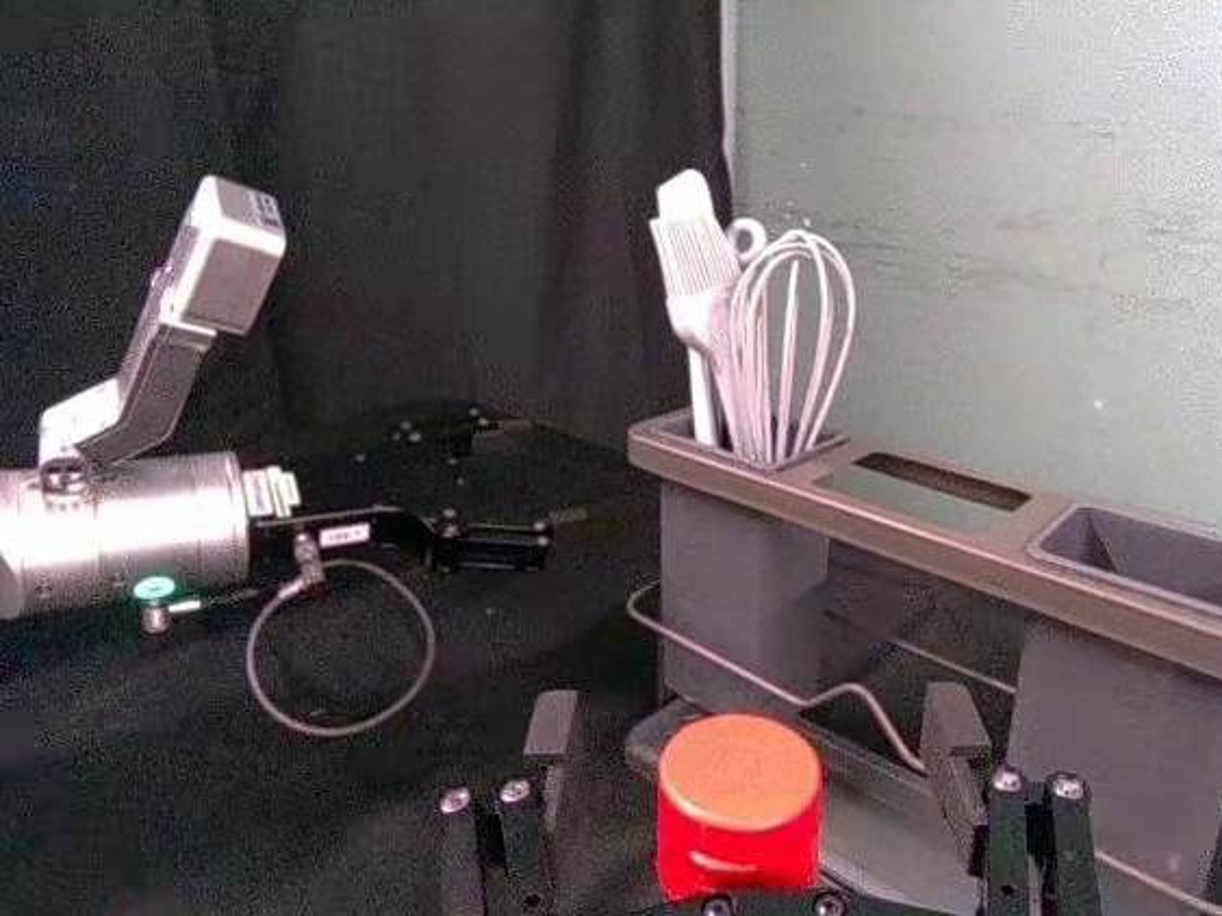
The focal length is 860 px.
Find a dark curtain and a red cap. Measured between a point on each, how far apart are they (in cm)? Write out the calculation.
Dark curtain: at (437, 140), depth ~ 81.9 cm
Red cap: at (739, 802), depth ~ 14.0 cm
Gap across the image ~ 40.6 cm
Depth gap = 81.9 - 14.0 = 67.9 cm
Straight-line distance = sqrt(gap across the image**2 + depth gap**2) = sqrt(40.6**2 + 67.9**2) = 79.1 cm
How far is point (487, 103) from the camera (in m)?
0.83
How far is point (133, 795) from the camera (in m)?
0.38
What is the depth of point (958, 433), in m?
0.87
